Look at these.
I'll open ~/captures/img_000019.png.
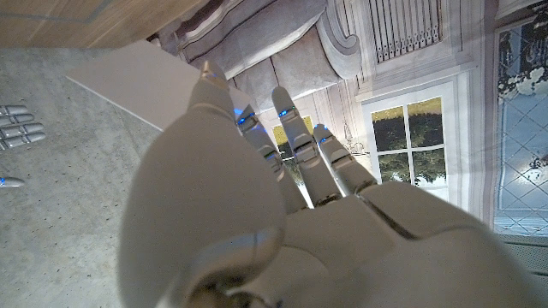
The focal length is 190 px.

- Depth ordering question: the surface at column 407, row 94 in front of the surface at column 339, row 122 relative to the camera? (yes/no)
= yes
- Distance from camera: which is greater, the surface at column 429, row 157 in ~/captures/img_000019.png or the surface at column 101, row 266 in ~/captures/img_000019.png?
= surface at column 101, row 266 in ~/captures/img_000019.png
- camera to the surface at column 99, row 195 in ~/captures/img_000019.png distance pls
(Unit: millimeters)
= 779
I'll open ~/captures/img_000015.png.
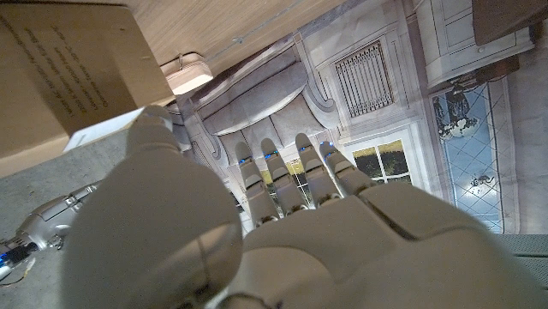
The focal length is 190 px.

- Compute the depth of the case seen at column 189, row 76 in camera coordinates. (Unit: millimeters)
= 408
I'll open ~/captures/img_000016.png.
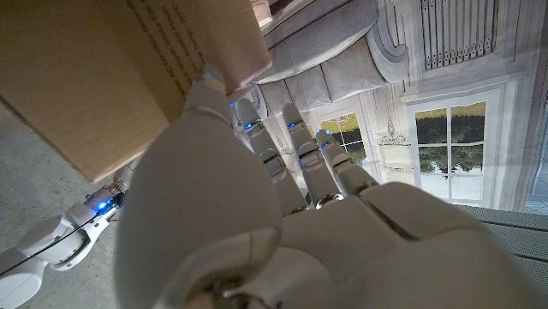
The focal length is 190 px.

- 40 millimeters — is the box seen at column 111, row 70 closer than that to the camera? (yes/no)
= no
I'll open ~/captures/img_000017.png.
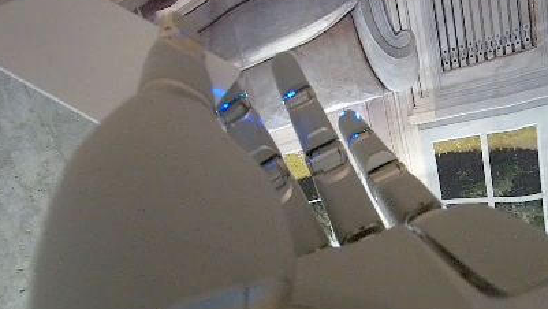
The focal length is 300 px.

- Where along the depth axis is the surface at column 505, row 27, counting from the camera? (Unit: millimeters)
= 521
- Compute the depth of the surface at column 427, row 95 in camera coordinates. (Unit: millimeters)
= 605
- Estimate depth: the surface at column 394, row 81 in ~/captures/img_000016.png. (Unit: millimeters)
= 636
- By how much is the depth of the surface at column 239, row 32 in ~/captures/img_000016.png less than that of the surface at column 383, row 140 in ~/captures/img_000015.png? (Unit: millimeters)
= 533
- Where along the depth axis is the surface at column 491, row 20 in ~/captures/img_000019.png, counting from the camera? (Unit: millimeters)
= 415
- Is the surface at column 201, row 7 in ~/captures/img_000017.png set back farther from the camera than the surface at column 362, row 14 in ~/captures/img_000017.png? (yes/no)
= yes
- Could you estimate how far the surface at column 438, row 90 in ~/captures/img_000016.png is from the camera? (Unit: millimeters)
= 582
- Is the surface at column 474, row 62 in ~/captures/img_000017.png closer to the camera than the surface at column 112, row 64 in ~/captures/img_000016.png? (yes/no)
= no
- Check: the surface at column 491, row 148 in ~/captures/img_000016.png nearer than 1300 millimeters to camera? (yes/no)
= yes
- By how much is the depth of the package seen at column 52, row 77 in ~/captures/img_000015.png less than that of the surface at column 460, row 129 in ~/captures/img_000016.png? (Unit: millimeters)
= 459
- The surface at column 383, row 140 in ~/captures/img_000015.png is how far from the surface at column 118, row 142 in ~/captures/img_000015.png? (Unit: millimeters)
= 1161
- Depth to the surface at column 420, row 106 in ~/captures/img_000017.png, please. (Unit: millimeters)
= 617
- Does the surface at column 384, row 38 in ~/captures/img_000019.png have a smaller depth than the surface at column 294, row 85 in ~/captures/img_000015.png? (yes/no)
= yes
